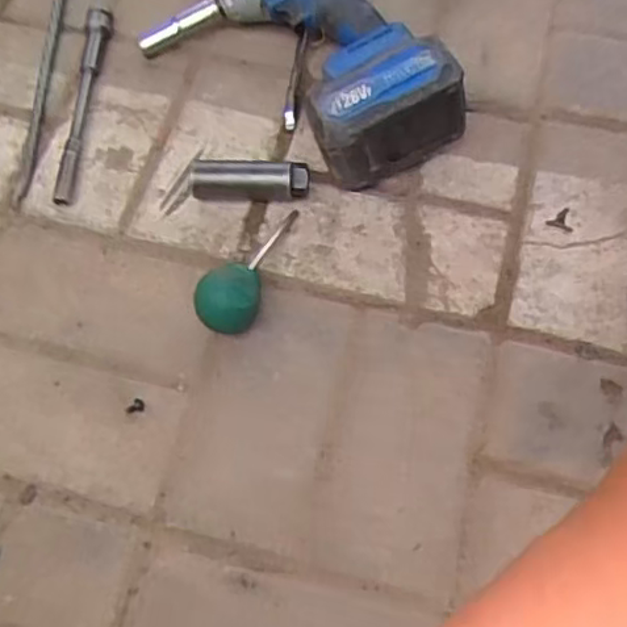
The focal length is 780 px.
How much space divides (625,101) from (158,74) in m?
0.390

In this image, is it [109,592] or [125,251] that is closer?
[109,592]

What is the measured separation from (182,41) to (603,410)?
45.0 centimetres

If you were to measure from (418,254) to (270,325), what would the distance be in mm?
126

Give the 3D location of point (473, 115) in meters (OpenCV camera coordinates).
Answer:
(0.131, -0.162, 0.634)

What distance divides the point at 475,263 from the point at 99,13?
38.7cm

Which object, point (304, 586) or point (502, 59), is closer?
point (304, 586)

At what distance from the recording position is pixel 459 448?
0.535 metres

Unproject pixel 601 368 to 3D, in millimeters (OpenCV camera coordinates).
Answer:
(203, 39, 554)

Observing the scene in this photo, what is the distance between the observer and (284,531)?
1.702 ft

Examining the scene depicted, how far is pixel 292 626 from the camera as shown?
49.4 centimetres

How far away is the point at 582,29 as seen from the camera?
0.665m

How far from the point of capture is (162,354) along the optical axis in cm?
56.8

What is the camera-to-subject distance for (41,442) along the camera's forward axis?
545 millimetres

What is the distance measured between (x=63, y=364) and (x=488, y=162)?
360 mm

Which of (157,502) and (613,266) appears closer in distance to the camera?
(157,502)

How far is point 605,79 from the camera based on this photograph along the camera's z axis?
0.647 meters

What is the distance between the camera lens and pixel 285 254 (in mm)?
594

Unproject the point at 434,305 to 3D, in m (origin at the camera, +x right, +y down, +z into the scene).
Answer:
(0.089, -0.006, 0.576)

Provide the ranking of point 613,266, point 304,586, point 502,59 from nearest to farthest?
point 304,586 → point 613,266 → point 502,59

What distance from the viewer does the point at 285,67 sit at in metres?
0.664

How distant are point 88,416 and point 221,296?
127 mm

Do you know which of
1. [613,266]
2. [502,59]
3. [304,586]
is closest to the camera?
[304,586]
